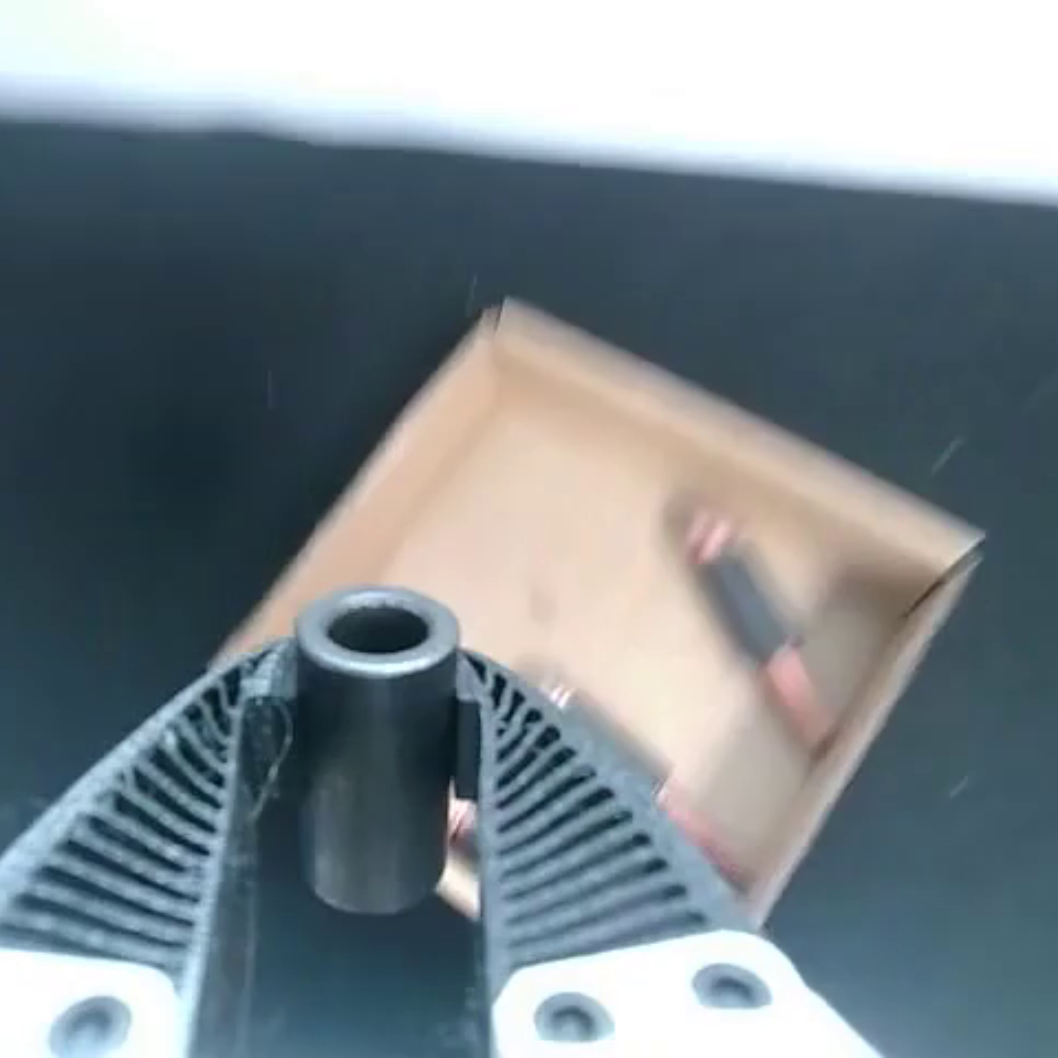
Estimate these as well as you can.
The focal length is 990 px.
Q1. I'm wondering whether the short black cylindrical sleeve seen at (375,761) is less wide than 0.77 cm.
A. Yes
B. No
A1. B

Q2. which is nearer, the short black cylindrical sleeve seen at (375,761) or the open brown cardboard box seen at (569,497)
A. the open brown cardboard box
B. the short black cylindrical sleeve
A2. B

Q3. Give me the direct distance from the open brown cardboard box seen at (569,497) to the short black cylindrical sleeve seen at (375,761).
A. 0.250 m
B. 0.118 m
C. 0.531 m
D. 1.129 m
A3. A

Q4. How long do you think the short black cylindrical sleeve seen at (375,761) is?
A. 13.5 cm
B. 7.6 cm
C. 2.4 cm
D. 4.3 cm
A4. D

